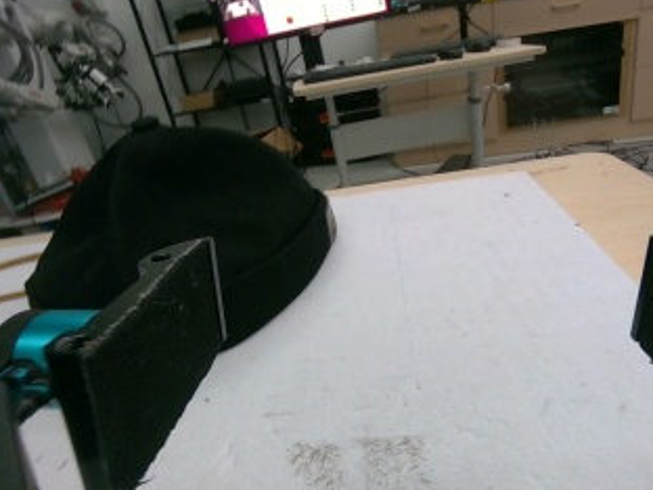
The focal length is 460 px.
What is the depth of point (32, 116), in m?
2.50
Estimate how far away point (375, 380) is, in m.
0.20
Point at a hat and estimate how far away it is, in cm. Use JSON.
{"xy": [185, 183], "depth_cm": 26.9}
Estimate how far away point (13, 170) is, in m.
2.54
